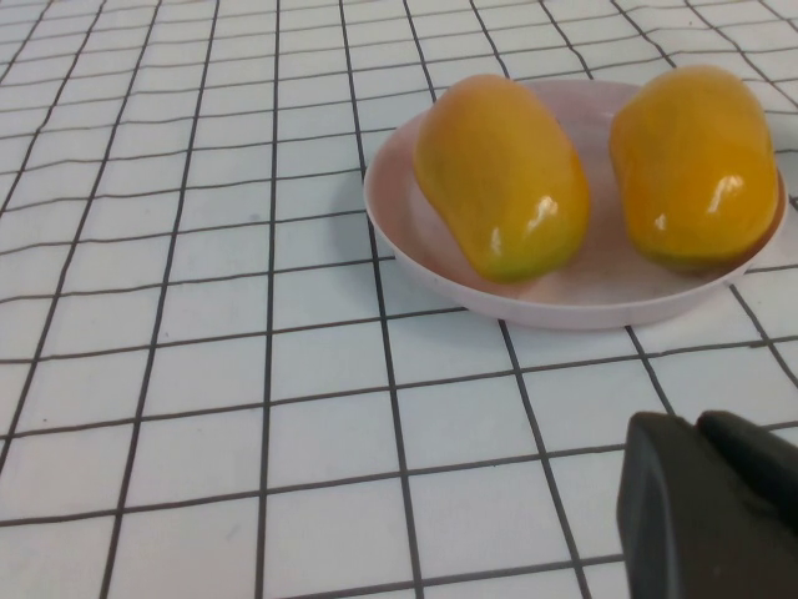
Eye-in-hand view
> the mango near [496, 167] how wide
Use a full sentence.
Side to side, the width of the mango near [496, 167] is about 2.4 inches.
